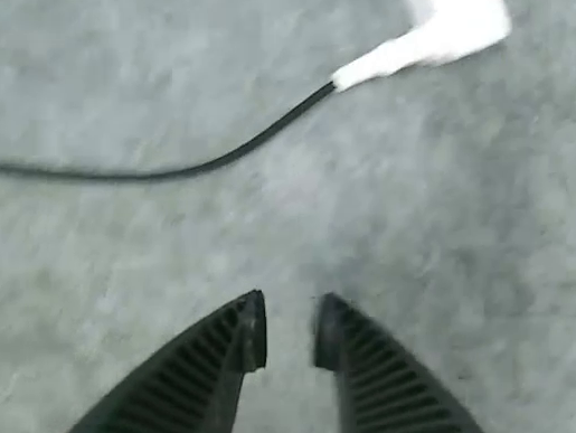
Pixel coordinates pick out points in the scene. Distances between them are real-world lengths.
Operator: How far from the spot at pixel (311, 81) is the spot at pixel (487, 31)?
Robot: 7 centimeters
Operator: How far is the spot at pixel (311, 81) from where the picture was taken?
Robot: 19 centimeters
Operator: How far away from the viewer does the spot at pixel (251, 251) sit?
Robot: 19 centimeters
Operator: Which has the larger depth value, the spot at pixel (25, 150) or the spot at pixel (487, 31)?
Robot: the spot at pixel (487, 31)
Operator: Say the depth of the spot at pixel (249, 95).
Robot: 18 centimeters
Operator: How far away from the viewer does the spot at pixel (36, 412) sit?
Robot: 18 centimeters
